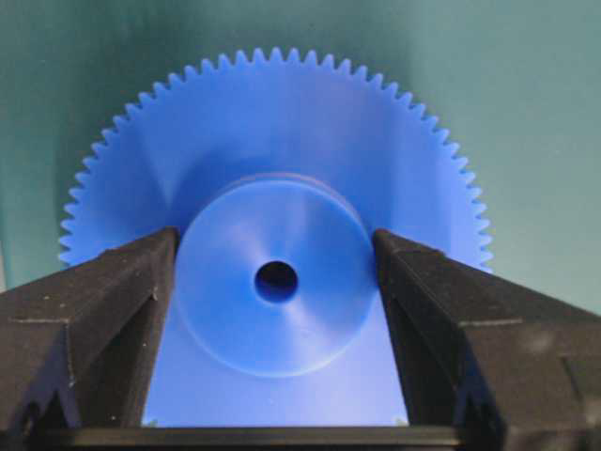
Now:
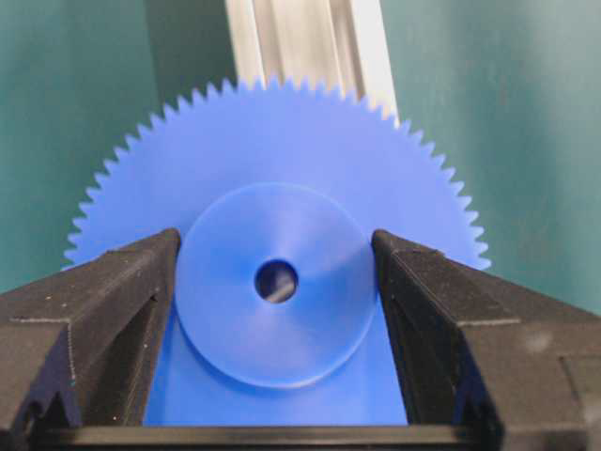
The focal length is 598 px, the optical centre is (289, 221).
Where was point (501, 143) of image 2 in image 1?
out of view
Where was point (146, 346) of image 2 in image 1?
moved
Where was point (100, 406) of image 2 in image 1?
on the gripper
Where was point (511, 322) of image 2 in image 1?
on the gripper
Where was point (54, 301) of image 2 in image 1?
on the gripper
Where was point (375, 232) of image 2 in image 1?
moved
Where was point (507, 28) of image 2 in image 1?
out of view
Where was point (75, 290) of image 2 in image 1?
on the gripper
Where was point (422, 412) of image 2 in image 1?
on the gripper
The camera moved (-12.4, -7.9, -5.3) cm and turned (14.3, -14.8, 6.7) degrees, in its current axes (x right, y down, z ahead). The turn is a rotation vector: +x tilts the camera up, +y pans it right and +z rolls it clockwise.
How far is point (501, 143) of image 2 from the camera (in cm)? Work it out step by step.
In image 1: out of view, so can't triangulate
Depth by eye ~ 26.0 cm
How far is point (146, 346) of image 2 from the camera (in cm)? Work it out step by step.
In image 1: it moved, so can't triangulate
Depth by eye ~ 14.2 cm
